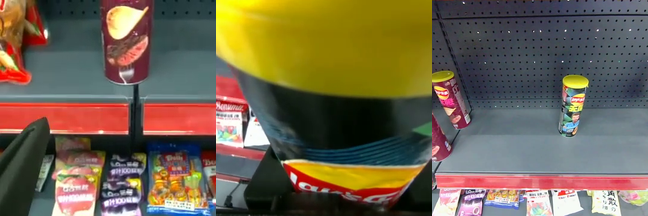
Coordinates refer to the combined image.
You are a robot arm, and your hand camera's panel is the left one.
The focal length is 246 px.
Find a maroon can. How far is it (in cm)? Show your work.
Pixel: (126, 41)
Edge pixels: (103, 42), (150, 42)
Size in pixels = 150 − 103 = 47 px
Physical size ≈ 6.0 cm
Depth = focal length × physical size ÷ size in pixels = 246 × 6.0 ÷ 47 = 31.4 cm
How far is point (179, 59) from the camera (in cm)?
38.8
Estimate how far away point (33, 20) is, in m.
0.42
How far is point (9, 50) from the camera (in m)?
0.34
